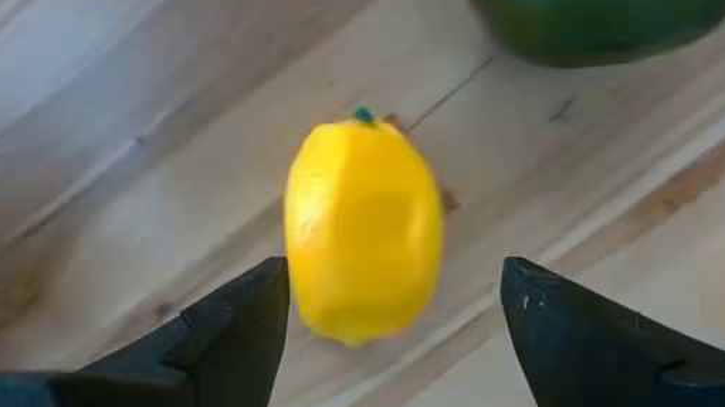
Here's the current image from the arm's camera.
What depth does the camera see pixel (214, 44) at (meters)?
Close to 0.140 m.
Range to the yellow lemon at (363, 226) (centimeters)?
Depth: 12.1 cm.
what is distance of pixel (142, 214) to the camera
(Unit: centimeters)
The depth is 15.3 cm.
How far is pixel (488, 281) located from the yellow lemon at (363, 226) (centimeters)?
It's about 8.5 cm.
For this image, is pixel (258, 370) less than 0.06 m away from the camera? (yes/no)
No
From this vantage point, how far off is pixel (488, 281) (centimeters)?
The depth is 18.4 cm.
